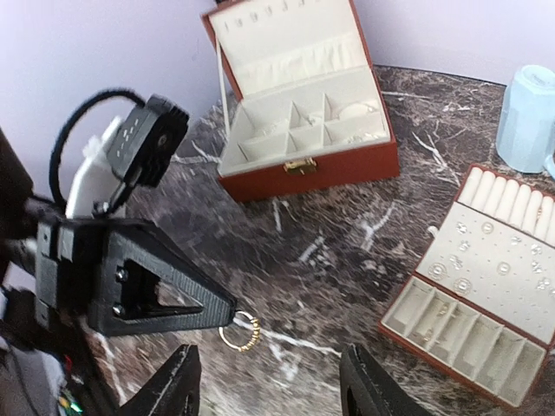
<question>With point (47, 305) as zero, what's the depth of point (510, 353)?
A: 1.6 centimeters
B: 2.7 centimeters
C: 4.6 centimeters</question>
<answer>C</answer>
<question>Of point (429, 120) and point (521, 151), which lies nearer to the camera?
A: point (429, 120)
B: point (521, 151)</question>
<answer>B</answer>
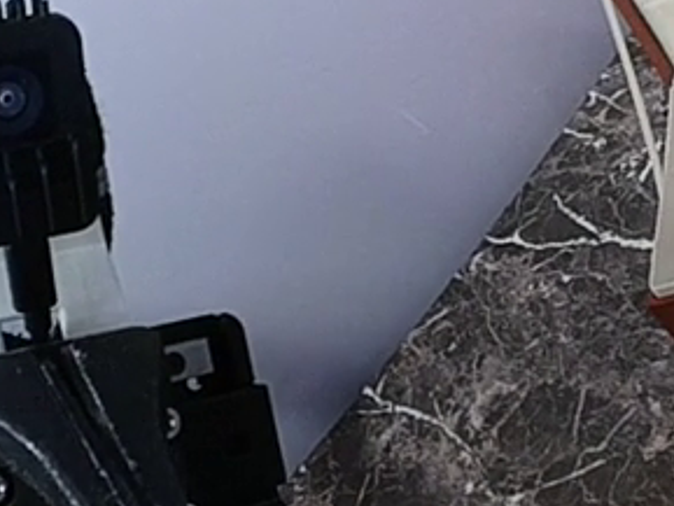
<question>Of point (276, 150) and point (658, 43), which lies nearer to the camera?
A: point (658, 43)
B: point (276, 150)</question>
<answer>A</answer>
